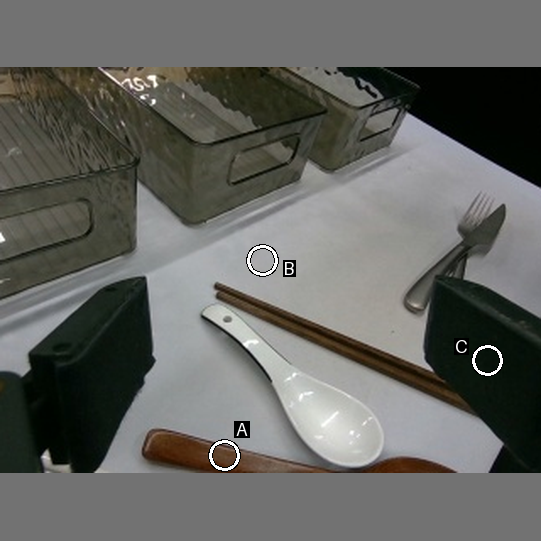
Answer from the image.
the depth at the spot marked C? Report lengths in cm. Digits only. 7.7
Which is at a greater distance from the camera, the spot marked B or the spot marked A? spot marked B
